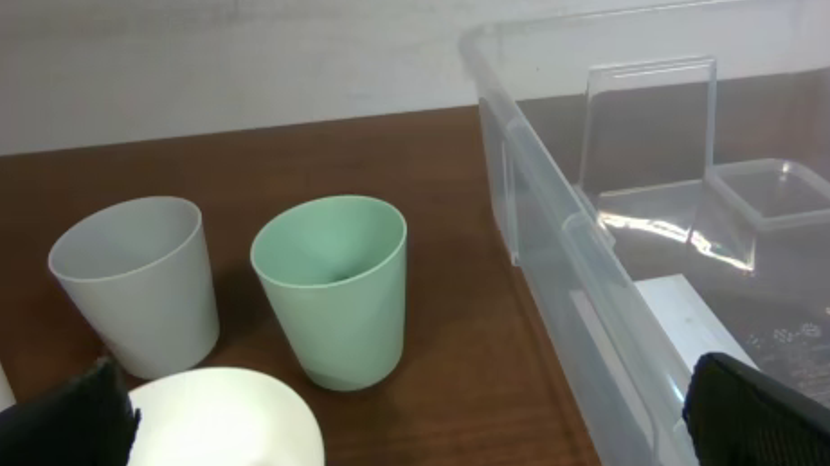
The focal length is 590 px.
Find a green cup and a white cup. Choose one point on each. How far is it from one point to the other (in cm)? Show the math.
Green cup: pixel (328, 250), depth ≈ 33.6 cm
White cup: pixel (128, 304), depth ≈ 29.0 cm
Offset across the image ≈ 9.5 cm
Depth offset = 33.6 - 29.0 = 4.6 cm
Straight-line distance = √(offset across the image² + depth offset²) = √(9.5² + 4.6²) = 10.6 cm
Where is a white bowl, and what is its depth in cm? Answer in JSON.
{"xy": [227, 443], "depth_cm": 27.0}
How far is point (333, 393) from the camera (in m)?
0.31
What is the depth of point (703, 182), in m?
0.45
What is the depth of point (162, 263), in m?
0.29
